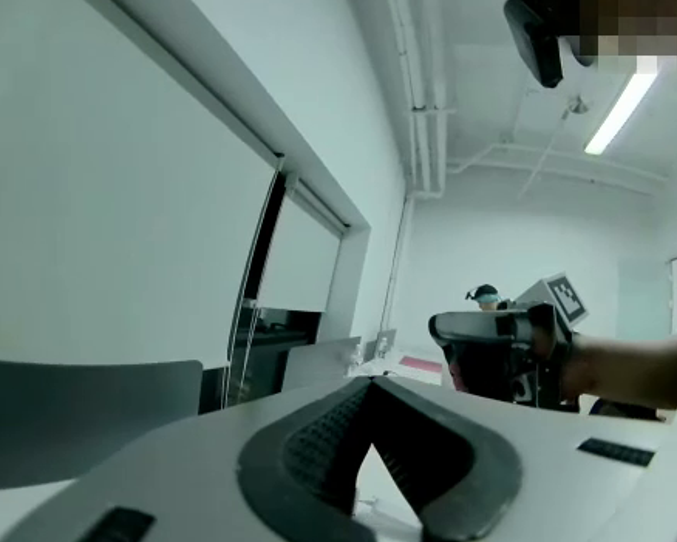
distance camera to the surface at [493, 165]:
2.56 m
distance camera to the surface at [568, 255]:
2.03 m
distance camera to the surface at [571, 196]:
2.11 m
